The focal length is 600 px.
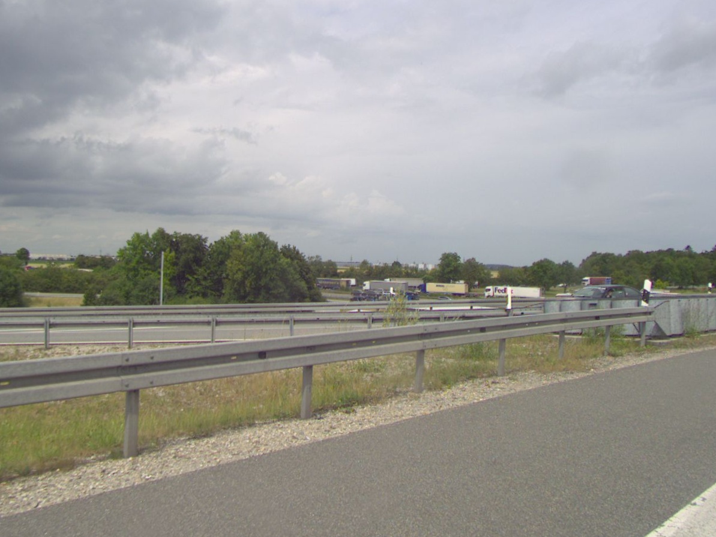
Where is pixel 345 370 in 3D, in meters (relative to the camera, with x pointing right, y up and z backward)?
(-0.23, -1.60, -9.77)

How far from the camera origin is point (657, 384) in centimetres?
834

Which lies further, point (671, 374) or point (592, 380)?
point (671, 374)

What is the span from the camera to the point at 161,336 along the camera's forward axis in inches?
641

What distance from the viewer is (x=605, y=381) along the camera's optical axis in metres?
8.48

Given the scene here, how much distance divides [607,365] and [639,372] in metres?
1.02

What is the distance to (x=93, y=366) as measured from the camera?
12.2m

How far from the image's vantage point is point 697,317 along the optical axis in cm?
1514

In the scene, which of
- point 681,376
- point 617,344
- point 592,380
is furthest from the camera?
point 617,344

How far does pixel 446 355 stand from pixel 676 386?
14.7 ft

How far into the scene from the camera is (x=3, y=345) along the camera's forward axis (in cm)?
1411

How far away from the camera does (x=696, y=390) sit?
8110mm

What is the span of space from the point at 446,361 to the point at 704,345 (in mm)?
6125

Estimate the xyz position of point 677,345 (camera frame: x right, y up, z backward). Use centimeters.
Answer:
(676, -158, -1380)

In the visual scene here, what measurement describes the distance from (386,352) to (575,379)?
10.4 feet

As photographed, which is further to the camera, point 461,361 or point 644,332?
point 644,332

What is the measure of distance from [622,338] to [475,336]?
24.6 feet

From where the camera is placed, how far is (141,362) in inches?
501

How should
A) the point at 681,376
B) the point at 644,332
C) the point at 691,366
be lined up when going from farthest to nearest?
the point at 644,332 > the point at 691,366 > the point at 681,376

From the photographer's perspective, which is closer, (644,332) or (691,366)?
(691,366)

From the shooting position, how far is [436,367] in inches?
399

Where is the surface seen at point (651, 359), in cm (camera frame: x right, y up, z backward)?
(502, -152, -1108)

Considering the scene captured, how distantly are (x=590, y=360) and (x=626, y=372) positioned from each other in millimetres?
1434
